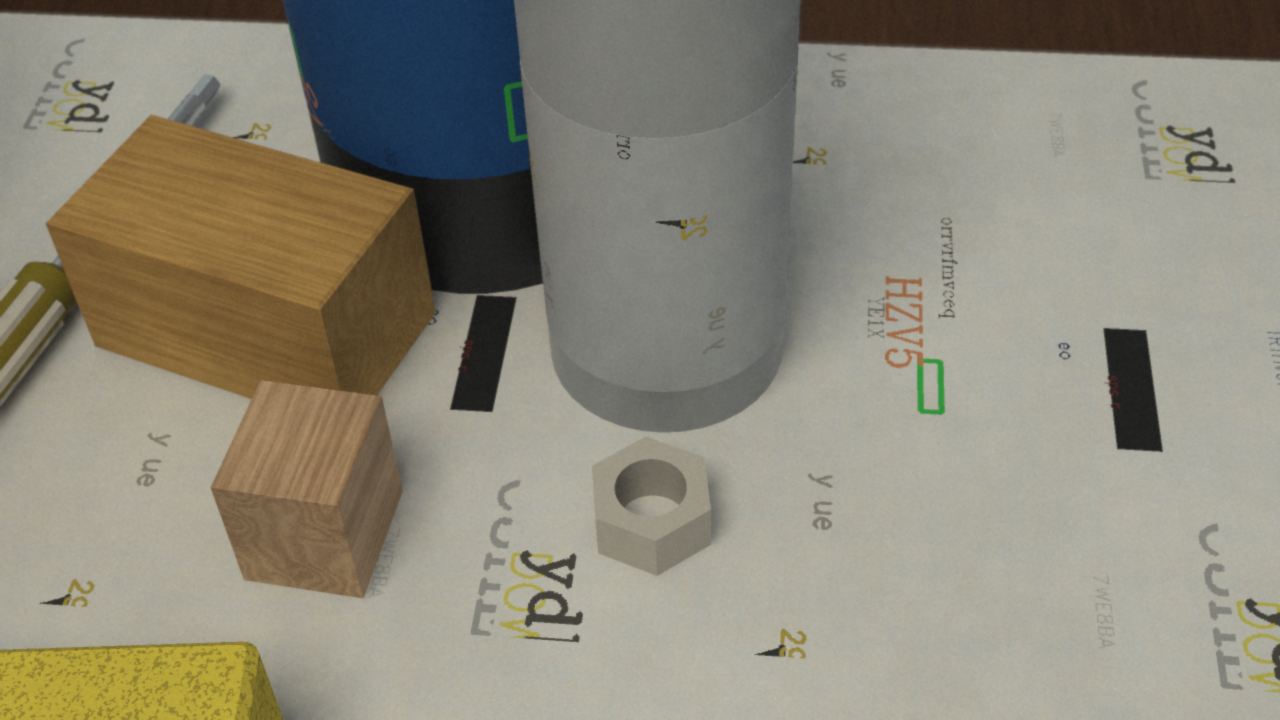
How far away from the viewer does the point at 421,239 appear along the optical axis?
409mm

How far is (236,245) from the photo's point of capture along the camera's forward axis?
1.262 feet

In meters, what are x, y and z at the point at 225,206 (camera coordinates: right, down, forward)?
(-0.098, -0.036, 0.394)

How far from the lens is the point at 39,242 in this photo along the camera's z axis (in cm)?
45.3

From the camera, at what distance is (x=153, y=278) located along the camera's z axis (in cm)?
39.0

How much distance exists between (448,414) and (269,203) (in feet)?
0.217

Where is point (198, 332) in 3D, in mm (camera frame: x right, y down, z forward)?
(-106, -7, 399)

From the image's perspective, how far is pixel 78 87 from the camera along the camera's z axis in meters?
0.498

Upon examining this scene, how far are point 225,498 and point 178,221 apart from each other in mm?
76

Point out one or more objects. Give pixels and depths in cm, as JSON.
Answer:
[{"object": "nut", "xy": [651, 478], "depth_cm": 38.4}]

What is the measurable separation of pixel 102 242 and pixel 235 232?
3.1 cm

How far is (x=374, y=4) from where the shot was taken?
369 millimetres

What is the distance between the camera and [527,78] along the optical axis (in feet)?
1.132

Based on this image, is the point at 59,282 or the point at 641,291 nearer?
the point at 641,291

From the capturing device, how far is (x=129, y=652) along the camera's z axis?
317 mm

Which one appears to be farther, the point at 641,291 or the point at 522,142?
the point at 522,142

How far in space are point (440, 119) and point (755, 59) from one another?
94 millimetres

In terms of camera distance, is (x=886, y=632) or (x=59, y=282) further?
(x=59, y=282)
